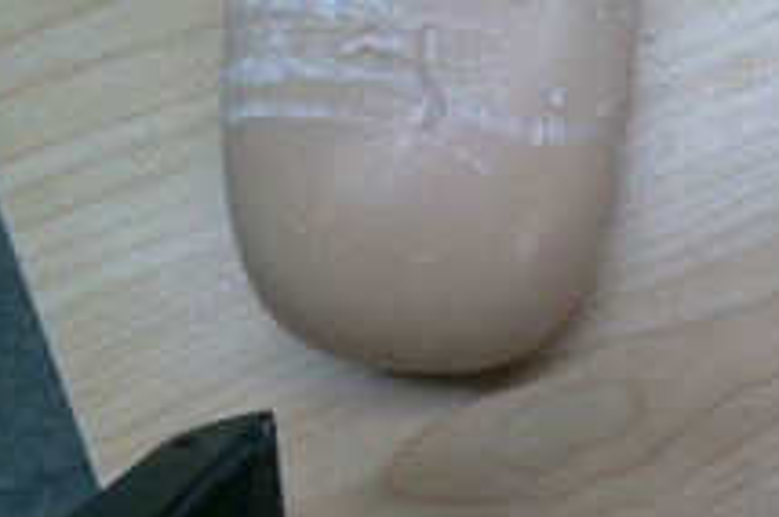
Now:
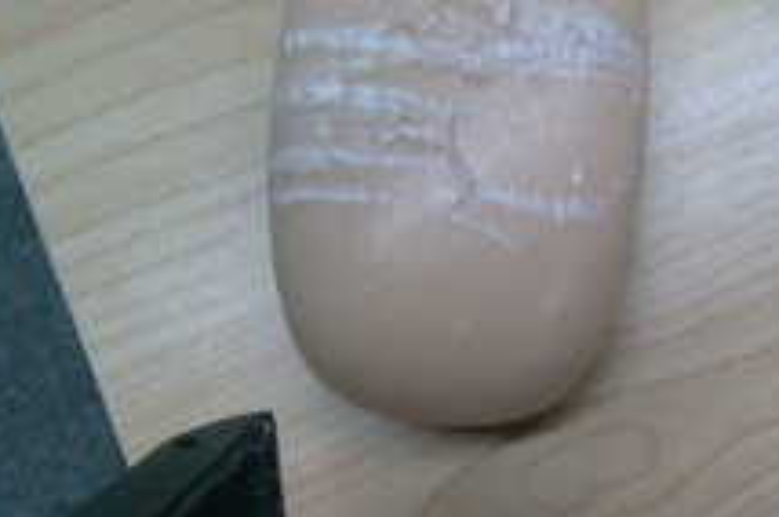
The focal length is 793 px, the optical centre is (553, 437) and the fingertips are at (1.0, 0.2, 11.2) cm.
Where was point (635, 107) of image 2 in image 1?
[624, 24]
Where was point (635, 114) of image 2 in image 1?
[623, 32]
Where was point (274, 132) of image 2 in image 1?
[227, 43]
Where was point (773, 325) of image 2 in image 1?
[769, 276]
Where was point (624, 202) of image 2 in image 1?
[609, 128]
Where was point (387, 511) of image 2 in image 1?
[350, 467]
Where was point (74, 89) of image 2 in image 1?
[16, 2]
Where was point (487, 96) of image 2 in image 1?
[461, 5]
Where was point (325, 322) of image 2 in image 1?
[278, 251]
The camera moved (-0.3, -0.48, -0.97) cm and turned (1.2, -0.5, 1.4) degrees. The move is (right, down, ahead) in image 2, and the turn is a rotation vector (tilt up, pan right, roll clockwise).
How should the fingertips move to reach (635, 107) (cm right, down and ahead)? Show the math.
In image 1: (624, 24)
Lens distortion: small
Corrected for the turn = (624, 24) rotated by (-1.2, 0.5, -1.4) degrees = (620, 43)
Shift in y = 43 − 107 = -64 px
Pixels from centre = 43 − 437 = -394 px
Depth = (focal length × move down − pixels from centre × move ahead) ÷ shift = (793 × (-0.48) − (-394) × (-0.97)) ÷ (-64) = (-380.64 − 382.18) ÷ (-64) = -762.82 ÷ (-64) = 11.9 cm
Right of the camera = (x − centre x) × depth ÷ focal length = (635 − 553) × 11.9 ÷ 793 = 1.2 cm
Down from the camera = (y − centre y) × depth ÷ focal length = (107 − 437) × 11.9 ÷ 793 = -5.0 cm
From the fingertips = (right, down, depth) − fingertips = (1.2, -5.0, 11.9) − (1.0, 0.2, 11.2) = (0.2, -5.2, 0.7) cm
Is that point where the fingertips would close? no
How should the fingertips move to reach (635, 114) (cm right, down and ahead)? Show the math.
In image 1: (623, 32)
Lens distortion: small
Corrected for the turn = (623, 32) rotated by (-1.2, 0.5, -1.4) degrees = (620, 51)
Shift in y = 51 − 114 = -63 px
Pixels from centre = 51 − 437 = -386 px
Depth = (focal length × move down − pixels from centre × move ahead) ÷ shift = (793 × (-0.48) − (-386) × (-0.97)) ÷ (-63) = (-380.64 − 374.42) ÷ (-63) = -755.06 ÷ (-63) = 12.0 cm
Right of the camera = (x − centre x) × depth ÷ focal length = (635 − 553) × 12.0 ÷ 793 = 1.2 cm
Down from the camera = (y − centre y) × depth ÷ focal length = (114 − 437) × 12.0 ÷ 793 = -4.9 cm
From the fingertips = (right, down, depth) − fingertips = (1.2, -4.9, 12.0) − (1.0, 0.2, 11.2) = (0.2, -5.1, 0.8) cm
Is that point where the fingertips would close? no
